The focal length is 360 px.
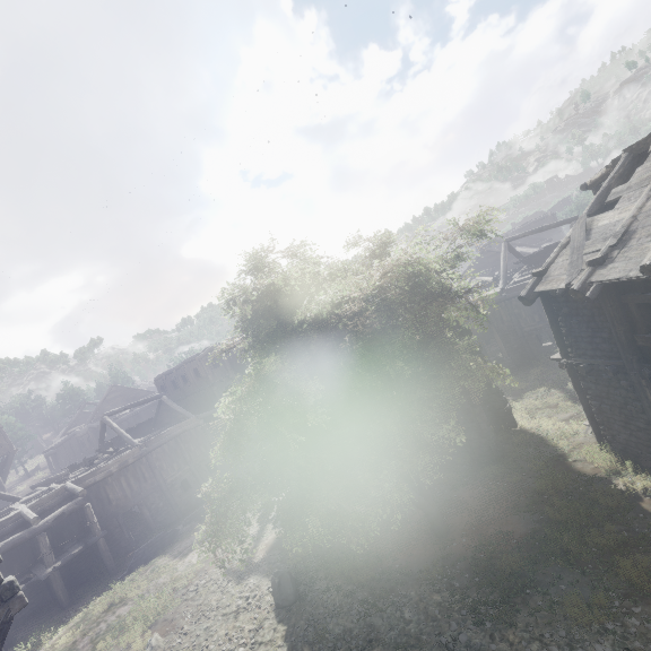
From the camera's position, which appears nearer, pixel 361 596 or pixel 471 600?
pixel 471 600

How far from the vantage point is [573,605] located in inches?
345

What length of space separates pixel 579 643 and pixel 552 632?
53 centimetres

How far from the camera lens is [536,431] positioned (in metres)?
17.4

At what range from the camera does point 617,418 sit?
12417 millimetres

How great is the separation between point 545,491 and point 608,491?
1.81 m

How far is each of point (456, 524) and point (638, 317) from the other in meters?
8.74

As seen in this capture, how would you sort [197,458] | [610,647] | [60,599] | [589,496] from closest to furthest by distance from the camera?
1. [610,647]
2. [589,496]
3. [60,599]
4. [197,458]

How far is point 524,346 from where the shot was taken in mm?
27020

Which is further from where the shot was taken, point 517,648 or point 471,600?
point 471,600

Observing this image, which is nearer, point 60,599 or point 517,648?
point 517,648

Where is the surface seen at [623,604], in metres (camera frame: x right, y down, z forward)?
(6.65, 6.27, 8.39)

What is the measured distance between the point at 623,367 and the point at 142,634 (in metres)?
19.1

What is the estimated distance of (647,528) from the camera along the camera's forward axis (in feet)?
32.7

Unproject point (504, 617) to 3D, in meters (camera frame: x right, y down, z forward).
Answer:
(4.30, 7.08, 8.91)

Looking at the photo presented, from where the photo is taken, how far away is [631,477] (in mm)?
12084

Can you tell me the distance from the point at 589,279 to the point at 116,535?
2783cm

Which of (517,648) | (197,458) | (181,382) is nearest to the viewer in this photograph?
(517,648)

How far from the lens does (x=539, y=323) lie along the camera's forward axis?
26138 millimetres

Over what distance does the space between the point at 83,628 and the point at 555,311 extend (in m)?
23.2

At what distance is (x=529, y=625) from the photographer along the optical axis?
867cm

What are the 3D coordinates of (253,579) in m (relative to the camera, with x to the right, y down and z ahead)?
(-2.89, 10.07, 14.19)

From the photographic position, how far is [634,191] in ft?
38.0
